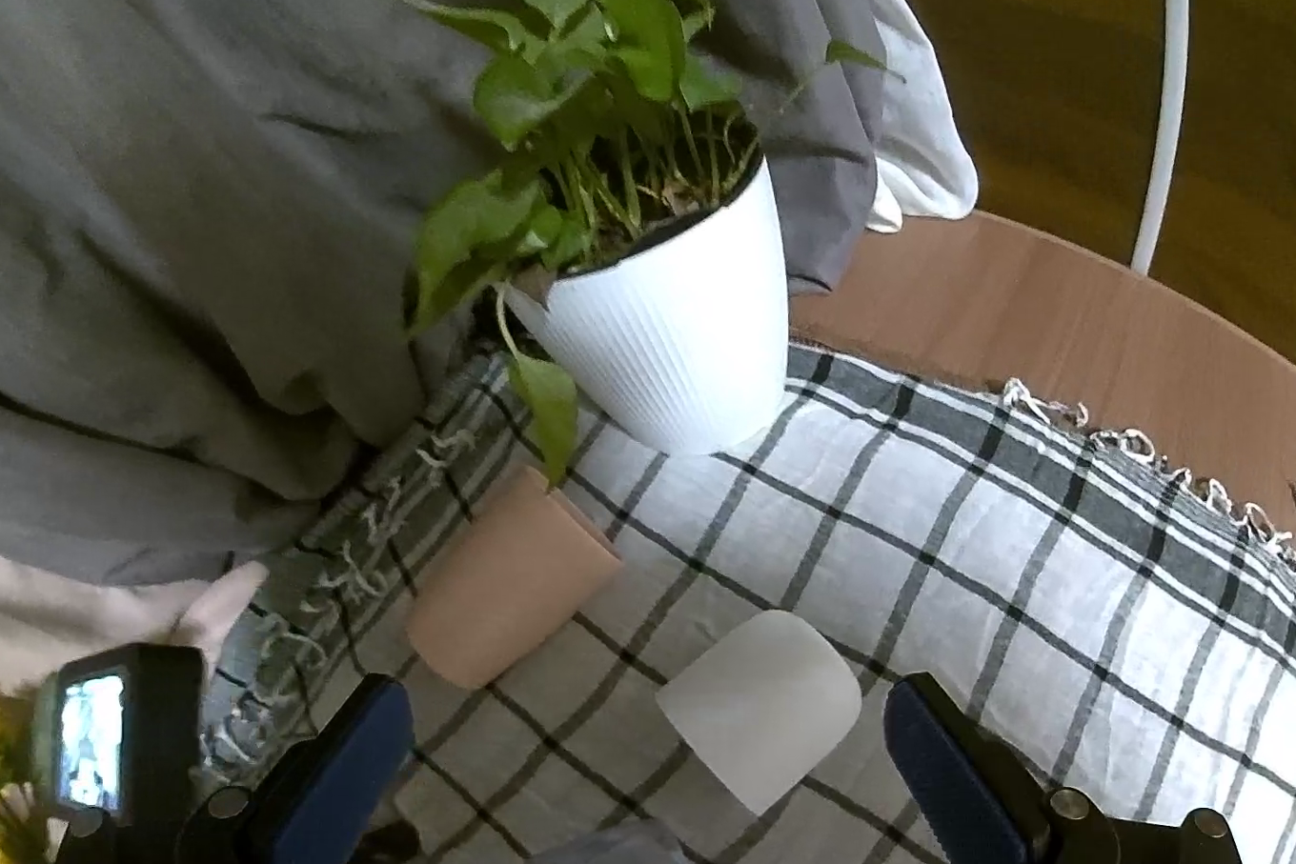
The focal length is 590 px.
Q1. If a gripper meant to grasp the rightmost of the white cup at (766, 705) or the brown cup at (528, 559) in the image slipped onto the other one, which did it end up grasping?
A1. The brown cup.

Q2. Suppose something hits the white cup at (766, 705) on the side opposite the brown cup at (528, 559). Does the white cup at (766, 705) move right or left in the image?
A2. Left.

